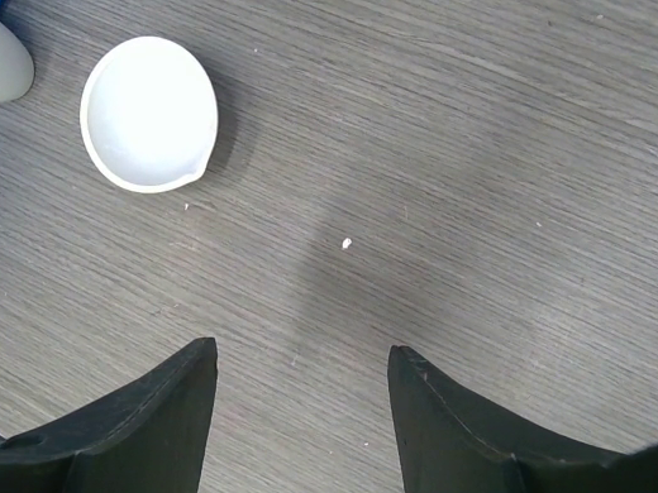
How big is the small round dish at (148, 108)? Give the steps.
Real size ≈ 6.5 cm
Edge pixels: (148, 37), (148, 192)
Apparent size = 192 - 37 = 155 px
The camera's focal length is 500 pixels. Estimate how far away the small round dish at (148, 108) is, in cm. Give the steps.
Depth = focal length × real size / apparent size = 500 × 6.5 / 155 = 21.0 cm
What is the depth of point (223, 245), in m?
0.239
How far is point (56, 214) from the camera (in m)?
0.258
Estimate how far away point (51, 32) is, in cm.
24.3
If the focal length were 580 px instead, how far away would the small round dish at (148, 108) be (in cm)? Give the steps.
Depth = focal length × real size / apparent size = 580 × 6.5 / 155 = 24.3 cm
